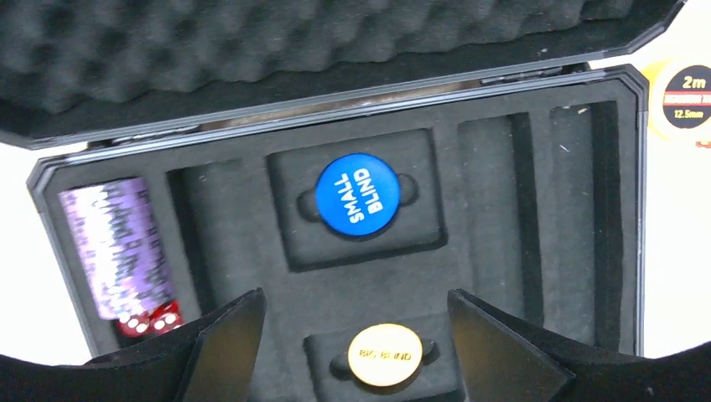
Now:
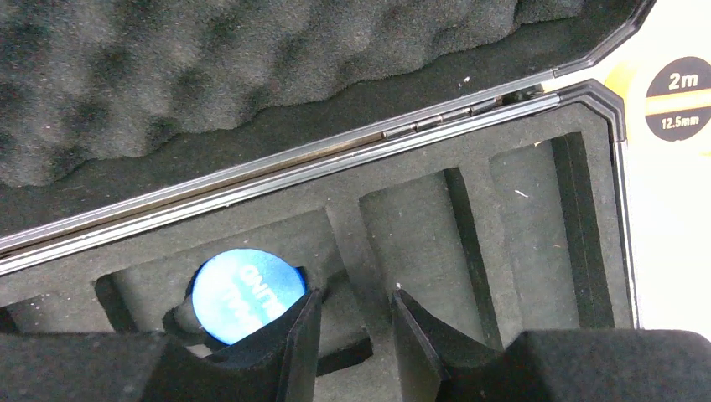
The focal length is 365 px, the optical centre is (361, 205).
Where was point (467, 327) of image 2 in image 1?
[510, 245]
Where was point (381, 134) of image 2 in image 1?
[480, 80]
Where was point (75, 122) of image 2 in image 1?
[284, 41]
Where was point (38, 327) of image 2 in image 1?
[215, 187]
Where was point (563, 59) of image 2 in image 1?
[611, 45]
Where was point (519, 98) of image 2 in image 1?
[577, 69]
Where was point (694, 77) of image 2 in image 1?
[702, 81]
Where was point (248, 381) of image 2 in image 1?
on the gripper
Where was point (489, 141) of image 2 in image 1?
[552, 97]
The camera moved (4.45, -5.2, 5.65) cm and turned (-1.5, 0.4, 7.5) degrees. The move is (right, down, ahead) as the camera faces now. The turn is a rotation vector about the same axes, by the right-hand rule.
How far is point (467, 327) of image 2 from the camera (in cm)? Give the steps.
Same point in image 1: (510, 245)
Lens distortion: small
Without the rotation = (510, 245) rotated by (1.5, -0.4, -7.5) degrees = (510, 216)
Shift in y = 216 − 327 = -111 px
Pixels from centre = 216 − 205 = 11 px
Depth = (focal length × move down − pixels from centre × move ahead) / shift = (365 × (-5.2) − 11 × 5.65) / (-111) = (-1898 − 62.15) / (-111) = -1960.15 / (-111) = 17.7 cm
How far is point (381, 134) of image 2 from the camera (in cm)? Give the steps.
Same point in image 1: (480, 80)
Lens distortion: small
Without the rotation = (480, 80) rotated by (1.5, -0.4, -7.5) degrees = (460, 55)
Shift in x = 460 − 381 = 79 px
Pixels from centre = 460 − 361 = 99 px
Depth = (focal length × move right − pixels from centre × move ahead) / shift = (365 × 4.45 − 99 × 5.65) / 79 = (1624.25 − 559.35) / 79 = 1064.9 / 79 = 13.5 cm
